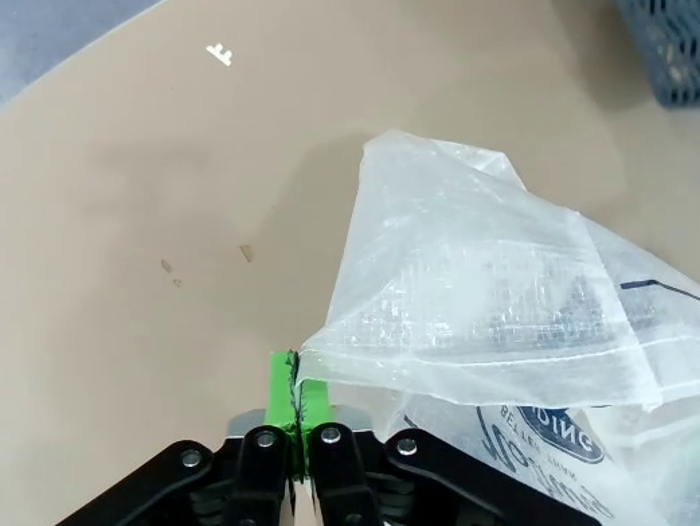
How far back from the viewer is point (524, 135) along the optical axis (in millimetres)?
343

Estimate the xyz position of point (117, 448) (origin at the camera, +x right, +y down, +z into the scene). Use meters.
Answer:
(-0.186, 0.152, 0.344)

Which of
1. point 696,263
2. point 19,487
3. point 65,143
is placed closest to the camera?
point 65,143

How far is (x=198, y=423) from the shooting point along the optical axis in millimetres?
349

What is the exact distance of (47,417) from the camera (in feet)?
1.086

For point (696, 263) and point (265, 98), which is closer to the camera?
point (265, 98)

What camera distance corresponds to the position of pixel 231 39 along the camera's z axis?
1.001ft

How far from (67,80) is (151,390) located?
0.240 meters

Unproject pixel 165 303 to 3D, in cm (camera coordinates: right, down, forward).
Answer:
(-13.1, 2.9, 33.0)

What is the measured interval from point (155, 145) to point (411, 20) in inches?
7.98

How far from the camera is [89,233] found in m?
0.314

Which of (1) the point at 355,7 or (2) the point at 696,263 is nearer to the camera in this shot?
(1) the point at 355,7

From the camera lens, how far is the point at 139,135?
0.308 m

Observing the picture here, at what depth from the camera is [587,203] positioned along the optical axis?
14.11 inches

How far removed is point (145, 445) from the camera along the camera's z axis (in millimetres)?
346

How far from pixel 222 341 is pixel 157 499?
260mm

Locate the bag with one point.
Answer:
(484,289)

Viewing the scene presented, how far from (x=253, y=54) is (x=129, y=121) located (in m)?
0.098
